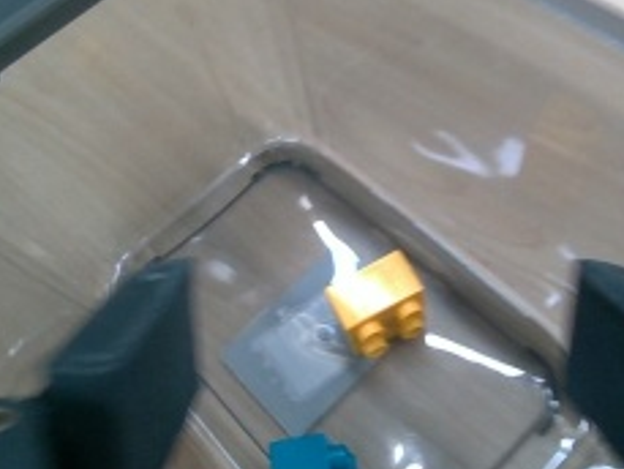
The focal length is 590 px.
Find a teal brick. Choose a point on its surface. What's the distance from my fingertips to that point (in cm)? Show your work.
Where the fingertips would meet: pixel (380, 296), depth: about 11.2 cm
Teal brick: pixel (312, 467), depth: about 18.9 cm
Ahead = object depth - fingertip depth = 18.9 - 11.2 = 7.7 cm
Right of the fingertips: about -1.6 cm
Down from the fingertips: about 5.9 cm
Total distance = sqrt(ahead^2 + right^2 + down^2) = sqrt(7.7^2 + (-1.6)^2 + 5.9^2) = 9.8 cm
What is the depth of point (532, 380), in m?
0.23
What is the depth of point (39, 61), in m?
0.21
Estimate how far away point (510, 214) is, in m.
0.25
